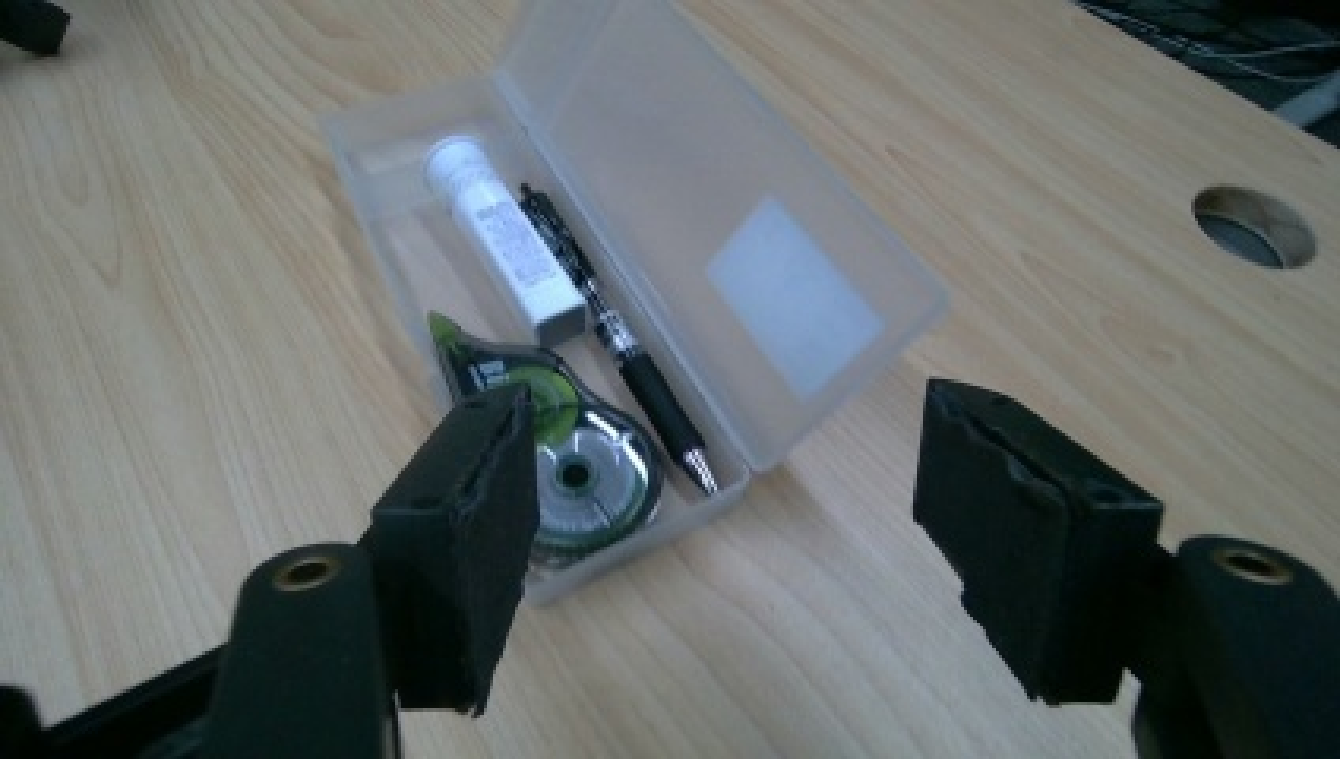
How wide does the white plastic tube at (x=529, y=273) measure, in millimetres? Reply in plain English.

The real width of the white plastic tube at (x=529, y=273) is roughly 19 millimetres.

